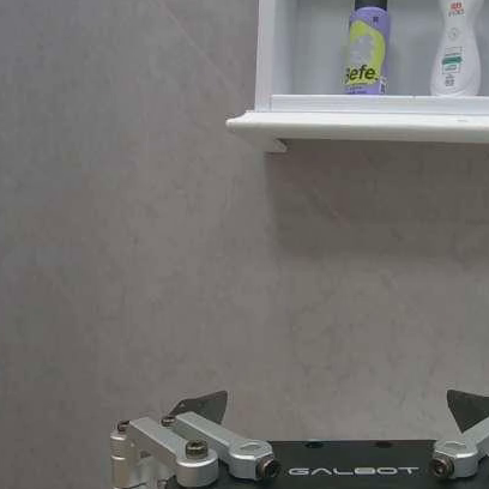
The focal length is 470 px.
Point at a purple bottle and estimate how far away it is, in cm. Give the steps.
Location: (368, 22)
Opposite edges: (349, 44), (387, 47)
Size in pixels = sqrt((387 - 349)**2 + (47 - 44)**2) = 38 px
True size ~ 3.8 cm
Depth = focal length * true size / size in pixels = 470 * 3.8 / 38 = 47.0 cm
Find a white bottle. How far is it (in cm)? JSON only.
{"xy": [457, 72], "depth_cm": 44.2}
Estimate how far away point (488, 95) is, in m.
0.505
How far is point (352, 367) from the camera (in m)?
0.577
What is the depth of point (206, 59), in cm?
56.0
